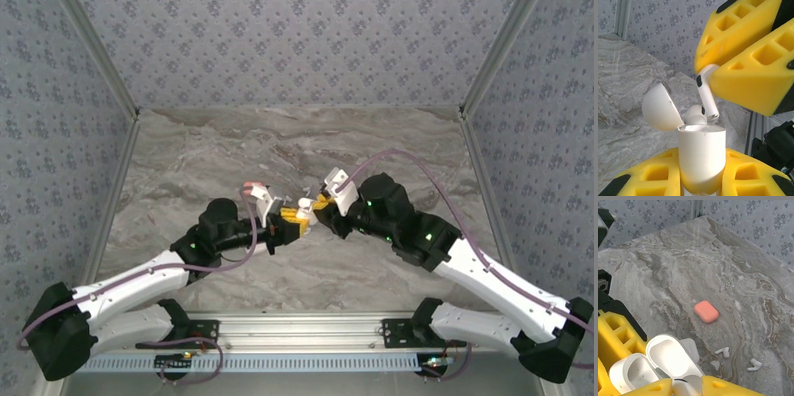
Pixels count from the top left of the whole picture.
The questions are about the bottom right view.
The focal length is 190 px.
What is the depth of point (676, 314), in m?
0.471
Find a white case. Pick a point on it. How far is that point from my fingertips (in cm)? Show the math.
Where the fingertips would meet: pixel (686, 386), depth ~ 9.3 cm
White case: pixel (692, 347), depth ~ 39.4 cm
Forward = object depth - fingertip depth = 39.4 - 9.3 = 30.1 cm
Right of the fingertips ~ 1.5 cm
Down from the fingertips ~ 3.3 cm
Straight-line distance = sqrt(forward**2 + right**2 + down**2) = sqrt(30.1**2 + 1.5**2 + 3.3**2) = 30.3 cm
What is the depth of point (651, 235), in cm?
69.4
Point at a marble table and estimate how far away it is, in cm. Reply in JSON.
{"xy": [781, 319], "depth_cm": 47.0}
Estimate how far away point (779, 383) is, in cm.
37.2
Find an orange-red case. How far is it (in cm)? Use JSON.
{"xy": [705, 312], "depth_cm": 45.3}
